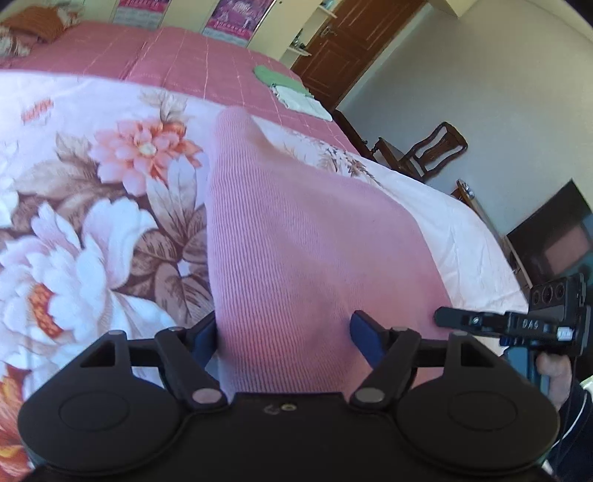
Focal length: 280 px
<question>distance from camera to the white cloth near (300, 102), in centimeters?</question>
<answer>114.2cm or so.</answer>
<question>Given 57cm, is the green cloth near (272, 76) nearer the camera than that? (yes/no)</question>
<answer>no</answer>
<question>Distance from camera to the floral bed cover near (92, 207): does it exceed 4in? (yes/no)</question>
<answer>yes</answer>
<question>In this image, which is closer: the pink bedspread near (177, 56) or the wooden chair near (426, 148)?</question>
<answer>The pink bedspread, it seems.</answer>
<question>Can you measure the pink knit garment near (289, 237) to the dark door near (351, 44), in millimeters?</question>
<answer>It comes to 3196mm.</answer>
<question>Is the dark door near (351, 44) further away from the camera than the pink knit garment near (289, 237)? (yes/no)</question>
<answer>yes</answer>
